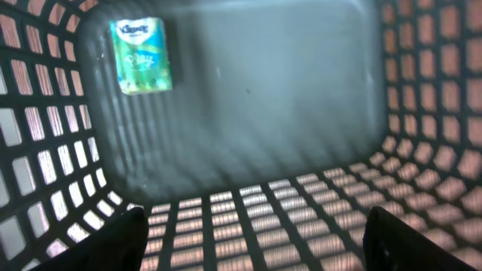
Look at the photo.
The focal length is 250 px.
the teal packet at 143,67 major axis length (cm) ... 8
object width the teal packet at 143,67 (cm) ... 5
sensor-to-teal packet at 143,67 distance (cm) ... 25
